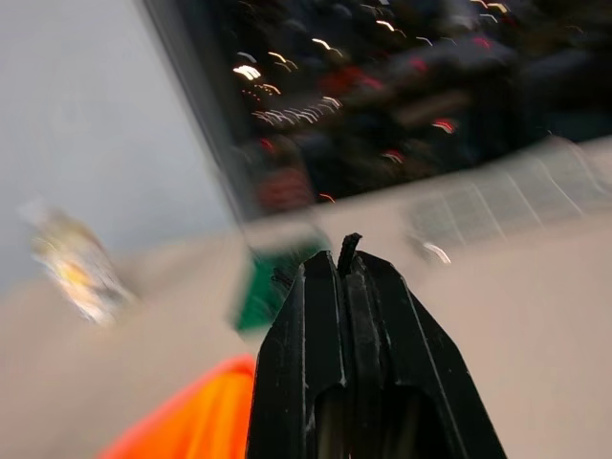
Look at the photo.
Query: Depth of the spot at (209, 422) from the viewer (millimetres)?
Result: 286 millimetres
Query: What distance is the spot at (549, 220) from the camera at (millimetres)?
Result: 401 millimetres
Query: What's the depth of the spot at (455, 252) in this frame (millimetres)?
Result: 422 millimetres
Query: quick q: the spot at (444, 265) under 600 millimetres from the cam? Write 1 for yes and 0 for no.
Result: 1
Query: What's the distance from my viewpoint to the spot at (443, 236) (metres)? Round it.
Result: 0.44 metres
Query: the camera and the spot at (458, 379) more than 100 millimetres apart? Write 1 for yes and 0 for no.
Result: 0
